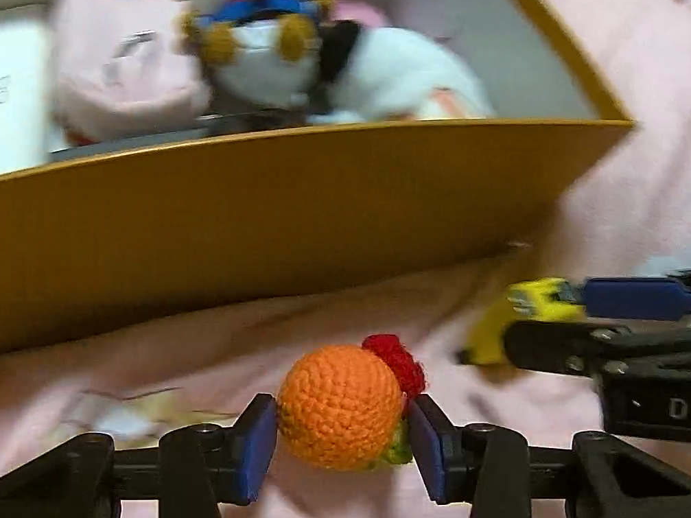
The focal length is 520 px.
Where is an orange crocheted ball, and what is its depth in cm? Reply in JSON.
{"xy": [338, 407], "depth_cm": 14.3}
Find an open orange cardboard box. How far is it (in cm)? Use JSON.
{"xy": [208, 237], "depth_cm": 16.7}
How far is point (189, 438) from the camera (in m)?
0.098
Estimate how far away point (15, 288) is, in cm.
14.6
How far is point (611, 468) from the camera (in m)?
0.083
